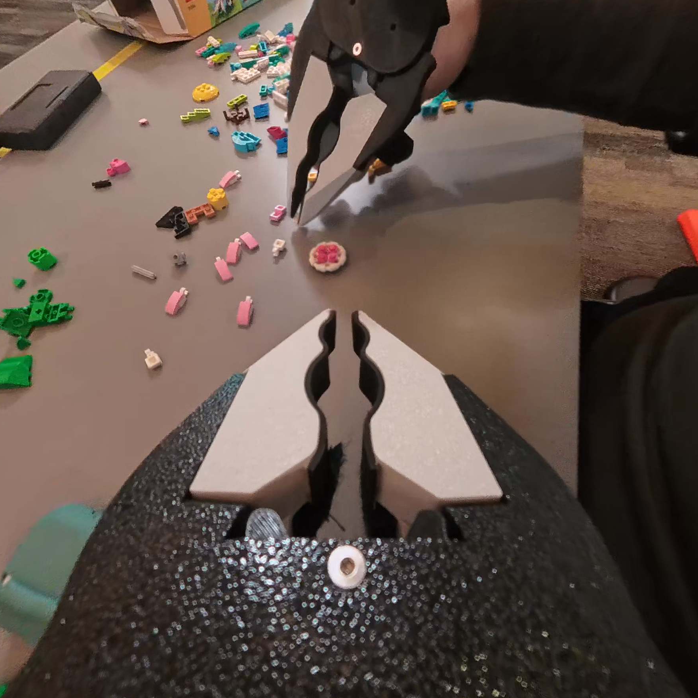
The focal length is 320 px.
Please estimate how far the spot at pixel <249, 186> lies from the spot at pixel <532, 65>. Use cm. 24.2
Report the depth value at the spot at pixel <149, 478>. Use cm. 6.6
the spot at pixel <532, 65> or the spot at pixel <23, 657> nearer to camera spot at pixel <23, 657>
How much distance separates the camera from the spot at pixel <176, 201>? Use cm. 29.3
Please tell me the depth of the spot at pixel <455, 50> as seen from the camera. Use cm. 22.1
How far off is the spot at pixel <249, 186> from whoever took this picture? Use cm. 29.7
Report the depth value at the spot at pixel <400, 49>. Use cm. 18.4
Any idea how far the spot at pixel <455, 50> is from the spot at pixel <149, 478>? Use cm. 30.4
